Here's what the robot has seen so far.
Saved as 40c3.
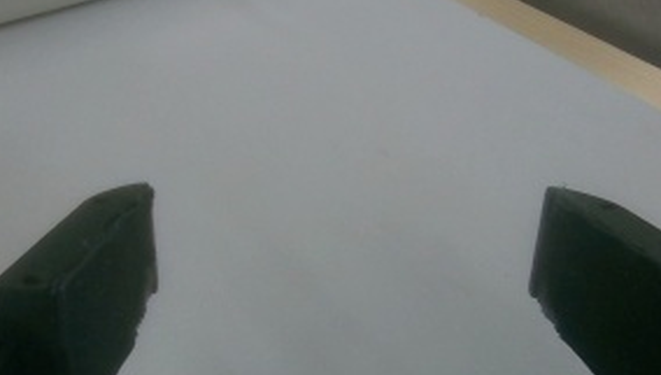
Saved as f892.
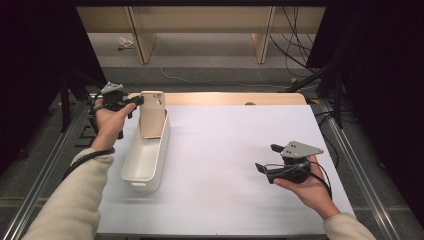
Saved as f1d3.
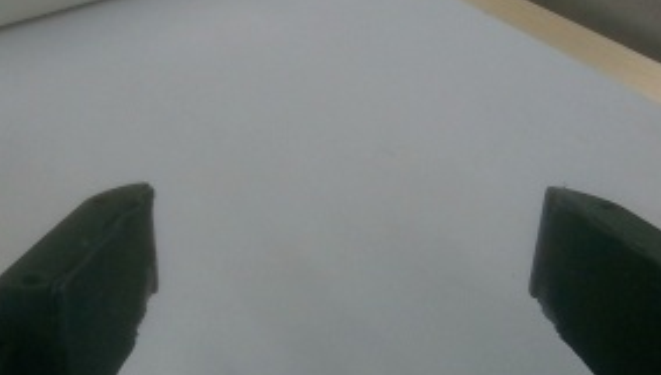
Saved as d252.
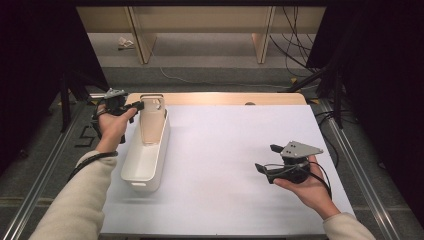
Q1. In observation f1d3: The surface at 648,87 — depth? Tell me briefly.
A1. The camera is 396 millimeters from the surface at 648,87.

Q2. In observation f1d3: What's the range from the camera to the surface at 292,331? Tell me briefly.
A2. That's 205 millimeters.

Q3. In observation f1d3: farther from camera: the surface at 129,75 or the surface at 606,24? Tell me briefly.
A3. The farther one is the surface at 606,24.

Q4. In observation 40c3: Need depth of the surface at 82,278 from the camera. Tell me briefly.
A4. Approximately 67 millimeters.

